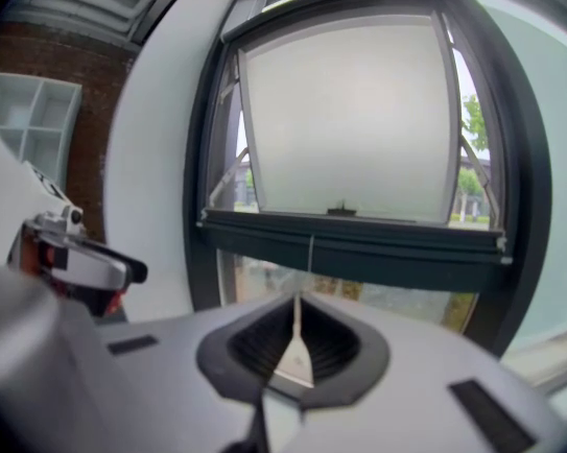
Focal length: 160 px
### Estimate how far pixel <351, 124> lies from pixel <163, 305> in the physical scene.
36.2 inches

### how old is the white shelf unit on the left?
Can't tell its age from the photo.

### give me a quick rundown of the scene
Wrist view of a gripper in front of a dark-framed window, with a light pointed piece between its jaws. Another robot arm or gripper shows on the left, with a white cubby shelf against a brown brick wall behind it. Some greenery is visible outside.

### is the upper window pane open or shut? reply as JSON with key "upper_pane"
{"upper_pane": "open"}

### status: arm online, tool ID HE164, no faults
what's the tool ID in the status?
HE164

